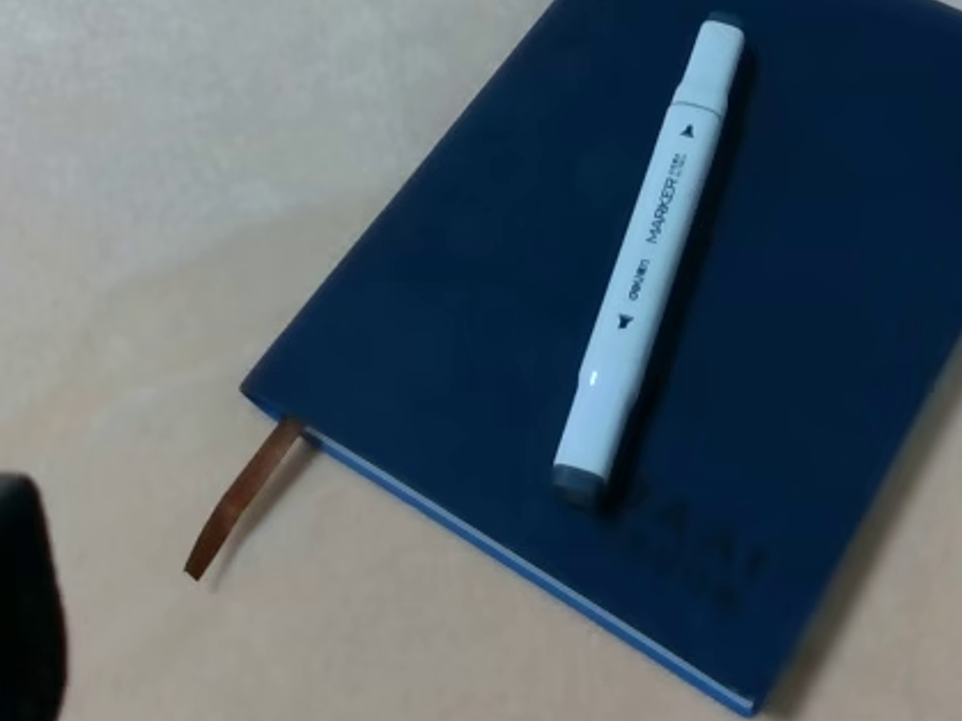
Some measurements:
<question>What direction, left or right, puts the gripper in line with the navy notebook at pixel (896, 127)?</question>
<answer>right</answer>
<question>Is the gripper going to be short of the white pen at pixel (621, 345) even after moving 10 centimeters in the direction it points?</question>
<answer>yes</answer>
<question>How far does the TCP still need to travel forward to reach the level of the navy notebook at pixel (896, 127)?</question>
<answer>27.2 centimeters</answer>
